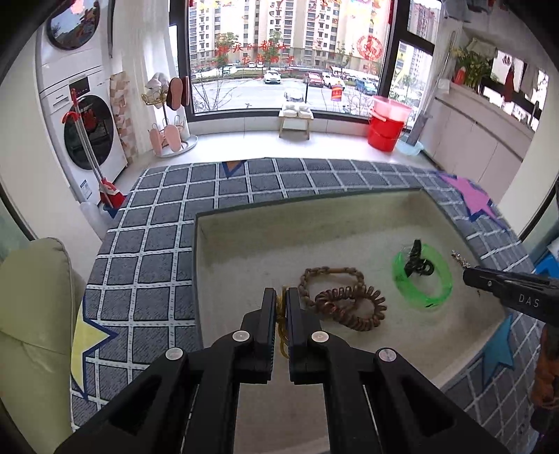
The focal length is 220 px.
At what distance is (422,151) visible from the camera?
1707 millimetres

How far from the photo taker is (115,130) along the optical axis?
3.487 ft

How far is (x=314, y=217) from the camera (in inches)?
8.76

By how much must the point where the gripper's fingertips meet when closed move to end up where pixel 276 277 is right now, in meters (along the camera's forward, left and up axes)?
(0.058, 0.005, 0.000)

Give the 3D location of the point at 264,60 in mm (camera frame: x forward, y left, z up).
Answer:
(1308, 140, 1448)

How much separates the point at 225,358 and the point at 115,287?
185 mm

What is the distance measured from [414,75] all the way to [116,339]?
96.96 inches

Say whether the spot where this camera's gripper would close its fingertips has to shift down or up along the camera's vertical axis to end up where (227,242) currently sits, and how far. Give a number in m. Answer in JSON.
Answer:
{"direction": "up", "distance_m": 0.031}

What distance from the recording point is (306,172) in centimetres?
30.3

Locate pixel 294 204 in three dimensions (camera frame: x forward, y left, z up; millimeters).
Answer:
(213, -13, 34)

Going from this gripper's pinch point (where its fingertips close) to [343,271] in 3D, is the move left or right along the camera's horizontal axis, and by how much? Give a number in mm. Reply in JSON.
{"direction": "right", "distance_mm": 55}

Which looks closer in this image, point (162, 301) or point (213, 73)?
point (162, 301)

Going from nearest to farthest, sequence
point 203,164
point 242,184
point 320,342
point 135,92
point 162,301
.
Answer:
point 320,342, point 162,301, point 242,184, point 203,164, point 135,92

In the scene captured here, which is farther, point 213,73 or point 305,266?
point 213,73

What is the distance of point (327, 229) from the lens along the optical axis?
0.742 ft

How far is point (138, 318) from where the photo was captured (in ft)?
0.497

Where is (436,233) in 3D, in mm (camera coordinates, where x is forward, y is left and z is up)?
(235, -207, 7)

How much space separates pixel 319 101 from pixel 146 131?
4.896 ft

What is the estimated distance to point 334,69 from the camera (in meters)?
1.385

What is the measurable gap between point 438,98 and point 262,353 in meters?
2.290

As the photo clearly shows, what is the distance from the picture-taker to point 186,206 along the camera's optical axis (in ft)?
0.809

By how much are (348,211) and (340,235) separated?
0.099 feet

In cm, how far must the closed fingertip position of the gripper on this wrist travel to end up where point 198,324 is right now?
6.0

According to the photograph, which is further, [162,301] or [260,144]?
[260,144]

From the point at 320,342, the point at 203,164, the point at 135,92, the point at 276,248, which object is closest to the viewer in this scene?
the point at 320,342

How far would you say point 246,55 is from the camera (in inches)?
49.26

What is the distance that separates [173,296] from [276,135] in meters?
1.753
